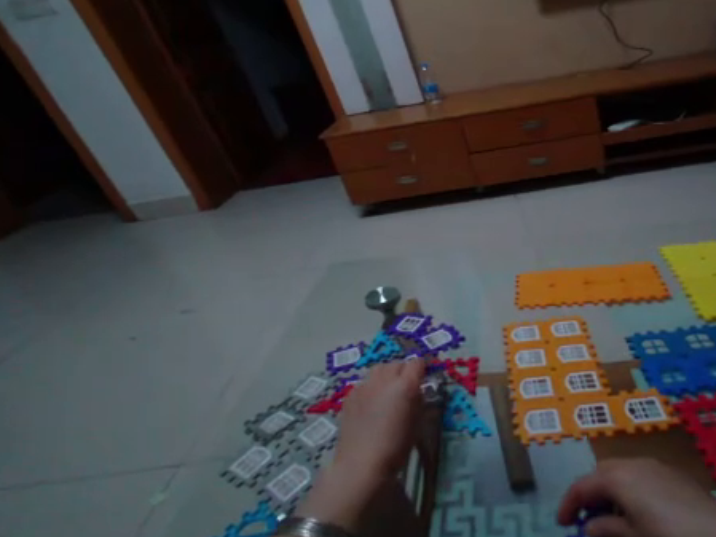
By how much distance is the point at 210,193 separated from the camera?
3.039 metres

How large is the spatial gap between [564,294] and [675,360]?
0.181 metres

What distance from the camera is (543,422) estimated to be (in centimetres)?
50.8

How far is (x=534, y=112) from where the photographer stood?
1648 mm

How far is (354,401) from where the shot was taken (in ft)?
1.656

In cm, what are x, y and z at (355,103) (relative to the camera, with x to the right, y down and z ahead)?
(-2.2, -93.6, 208.8)

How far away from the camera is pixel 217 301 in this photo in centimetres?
205.5

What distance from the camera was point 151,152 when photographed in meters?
2.722

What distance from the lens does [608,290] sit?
0.649m

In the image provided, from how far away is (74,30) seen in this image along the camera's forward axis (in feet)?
7.080

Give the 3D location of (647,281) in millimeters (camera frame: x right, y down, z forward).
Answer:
(385, 30, 639)

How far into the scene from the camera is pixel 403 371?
20.03 inches

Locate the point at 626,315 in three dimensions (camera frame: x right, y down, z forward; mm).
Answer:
(326, 80, 599)
